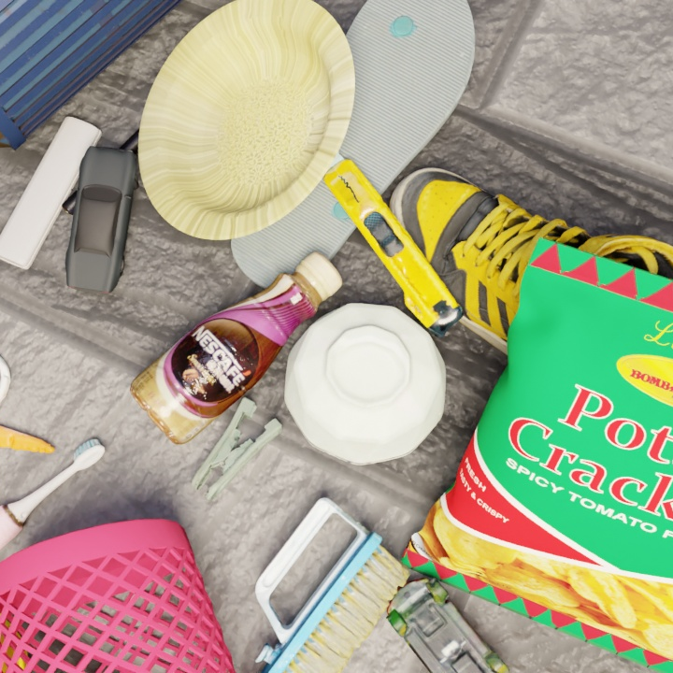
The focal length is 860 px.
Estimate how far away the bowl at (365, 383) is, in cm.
59.2
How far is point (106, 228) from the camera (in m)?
0.633
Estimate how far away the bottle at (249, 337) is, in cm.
60.8
